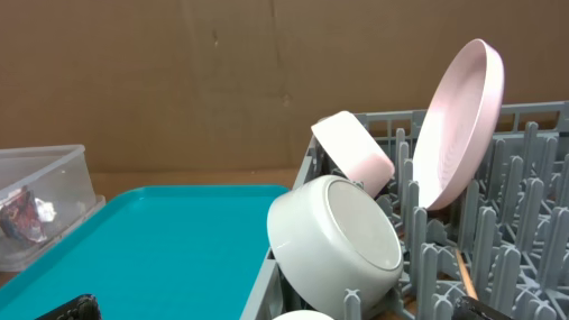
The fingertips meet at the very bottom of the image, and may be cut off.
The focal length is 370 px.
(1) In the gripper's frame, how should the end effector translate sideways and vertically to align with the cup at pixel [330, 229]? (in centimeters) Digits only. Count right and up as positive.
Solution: +3.8, -6.3
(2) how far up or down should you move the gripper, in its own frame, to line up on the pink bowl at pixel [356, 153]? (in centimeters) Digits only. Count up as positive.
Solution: -6.8
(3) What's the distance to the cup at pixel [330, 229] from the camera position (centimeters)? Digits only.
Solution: 25.1
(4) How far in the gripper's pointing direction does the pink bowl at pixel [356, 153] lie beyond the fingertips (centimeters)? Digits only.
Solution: 30.9
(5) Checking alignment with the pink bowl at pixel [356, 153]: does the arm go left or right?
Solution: right
